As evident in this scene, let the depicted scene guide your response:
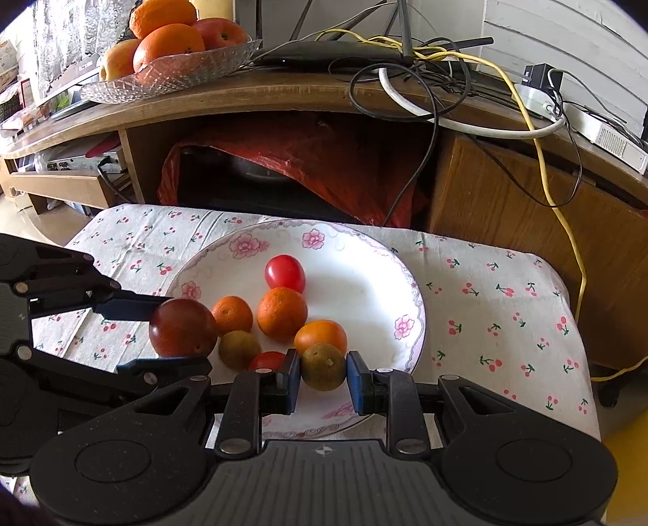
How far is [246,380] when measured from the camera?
0.093 metres

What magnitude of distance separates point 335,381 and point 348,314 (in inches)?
3.37

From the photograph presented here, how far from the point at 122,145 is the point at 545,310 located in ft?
1.787

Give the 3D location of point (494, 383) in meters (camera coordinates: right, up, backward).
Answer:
(0.123, -0.072, -0.186)

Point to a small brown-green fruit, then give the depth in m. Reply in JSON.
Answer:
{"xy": [323, 366], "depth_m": 0.142}

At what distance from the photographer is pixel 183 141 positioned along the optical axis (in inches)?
14.29

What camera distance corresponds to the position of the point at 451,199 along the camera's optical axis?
10.57 inches

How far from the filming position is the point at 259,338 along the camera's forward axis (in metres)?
0.207

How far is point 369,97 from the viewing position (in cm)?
21.3

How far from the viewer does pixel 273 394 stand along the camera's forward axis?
0.098 m

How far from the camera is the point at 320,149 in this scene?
0.340 meters

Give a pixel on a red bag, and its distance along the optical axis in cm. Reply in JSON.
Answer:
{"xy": [324, 162], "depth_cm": 33.9}

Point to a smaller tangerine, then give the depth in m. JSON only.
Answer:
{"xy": [232, 314], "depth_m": 0.193}

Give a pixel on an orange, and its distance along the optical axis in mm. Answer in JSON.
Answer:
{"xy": [321, 336], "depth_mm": 157}

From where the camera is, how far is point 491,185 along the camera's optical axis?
24.0cm

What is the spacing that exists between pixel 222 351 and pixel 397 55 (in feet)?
1.265

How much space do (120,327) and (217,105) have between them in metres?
0.226

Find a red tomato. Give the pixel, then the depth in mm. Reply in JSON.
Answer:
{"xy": [284, 273], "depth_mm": 220}

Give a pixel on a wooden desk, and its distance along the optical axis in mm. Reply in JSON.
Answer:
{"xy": [284, 93], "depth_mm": 228}

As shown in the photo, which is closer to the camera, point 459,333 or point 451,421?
point 451,421

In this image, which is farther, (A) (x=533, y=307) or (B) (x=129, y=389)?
(A) (x=533, y=307)

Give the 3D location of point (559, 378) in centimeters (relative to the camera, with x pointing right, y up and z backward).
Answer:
(18.8, -7.5, -17.8)

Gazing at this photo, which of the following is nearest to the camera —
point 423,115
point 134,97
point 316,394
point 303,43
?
point 316,394
